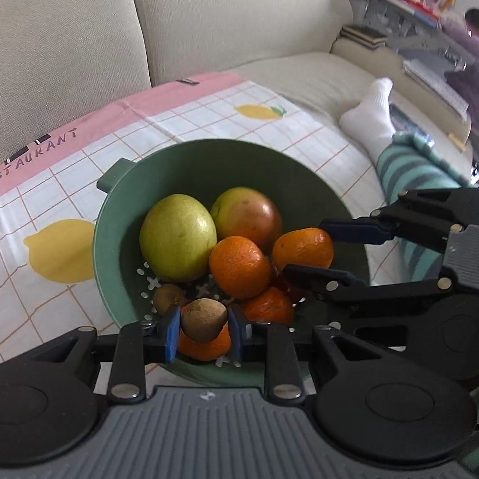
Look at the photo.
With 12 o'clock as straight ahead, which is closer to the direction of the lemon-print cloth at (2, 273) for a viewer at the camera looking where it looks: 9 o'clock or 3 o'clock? 9 o'clock
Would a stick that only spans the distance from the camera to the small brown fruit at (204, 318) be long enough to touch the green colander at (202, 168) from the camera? no
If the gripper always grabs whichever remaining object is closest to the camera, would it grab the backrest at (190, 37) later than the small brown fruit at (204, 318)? yes
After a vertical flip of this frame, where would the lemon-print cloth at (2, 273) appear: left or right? left
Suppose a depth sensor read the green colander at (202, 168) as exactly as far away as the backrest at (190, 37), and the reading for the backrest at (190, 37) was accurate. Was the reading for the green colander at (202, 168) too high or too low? too high
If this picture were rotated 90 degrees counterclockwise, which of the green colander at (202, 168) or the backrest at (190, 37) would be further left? the backrest
